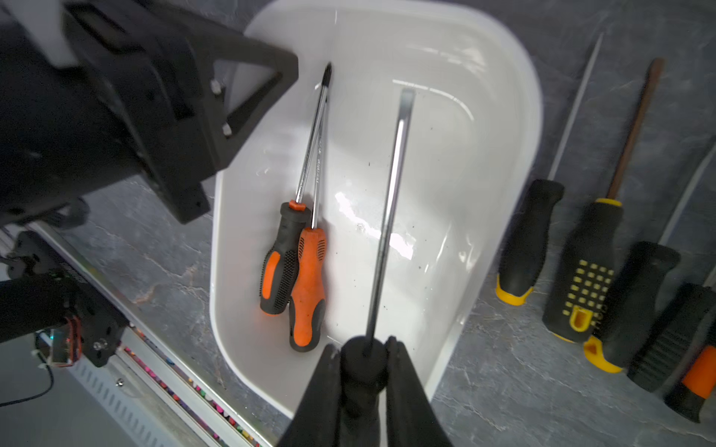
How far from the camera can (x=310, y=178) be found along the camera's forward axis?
0.220m

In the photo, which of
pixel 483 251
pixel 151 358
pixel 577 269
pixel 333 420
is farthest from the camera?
pixel 151 358

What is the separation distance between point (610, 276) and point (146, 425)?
0.486m

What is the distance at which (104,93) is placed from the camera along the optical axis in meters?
0.087

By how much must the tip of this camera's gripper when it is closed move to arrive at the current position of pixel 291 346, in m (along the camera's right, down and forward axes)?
(-0.060, 0.055, 0.126)

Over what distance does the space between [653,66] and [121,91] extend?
29.9 centimetres

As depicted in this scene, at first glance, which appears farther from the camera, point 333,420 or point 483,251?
point 483,251

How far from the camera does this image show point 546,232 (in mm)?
176

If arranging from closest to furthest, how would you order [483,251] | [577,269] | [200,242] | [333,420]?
[333,420] < [483,251] < [577,269] < [200,242]

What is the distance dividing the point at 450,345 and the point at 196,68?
0.541ft

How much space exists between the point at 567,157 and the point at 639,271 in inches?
3.31

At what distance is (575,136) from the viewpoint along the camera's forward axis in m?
0.184

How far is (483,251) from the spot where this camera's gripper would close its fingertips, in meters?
0.072

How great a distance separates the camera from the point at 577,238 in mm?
178

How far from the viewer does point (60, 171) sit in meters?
0.085

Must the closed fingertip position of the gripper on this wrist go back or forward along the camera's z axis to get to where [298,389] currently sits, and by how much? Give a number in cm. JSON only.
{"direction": "forward", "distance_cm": 10.1}

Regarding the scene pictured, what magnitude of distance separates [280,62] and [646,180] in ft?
0.840

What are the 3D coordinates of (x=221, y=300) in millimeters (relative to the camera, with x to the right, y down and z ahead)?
(-110, 61, 201)

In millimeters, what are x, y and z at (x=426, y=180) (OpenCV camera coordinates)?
(54, -29, 199)

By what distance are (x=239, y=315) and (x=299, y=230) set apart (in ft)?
0.279

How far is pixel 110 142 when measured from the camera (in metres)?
0.093

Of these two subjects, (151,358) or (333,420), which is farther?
(151,358)

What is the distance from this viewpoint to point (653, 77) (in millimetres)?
171

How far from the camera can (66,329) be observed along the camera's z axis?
304 mm

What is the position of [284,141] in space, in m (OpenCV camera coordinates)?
(-0.061, -0.059, 0.206)

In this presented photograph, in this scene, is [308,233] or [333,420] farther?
[308,233]

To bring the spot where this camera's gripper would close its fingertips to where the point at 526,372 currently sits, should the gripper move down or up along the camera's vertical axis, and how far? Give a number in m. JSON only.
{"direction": "down", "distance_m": 0.064}
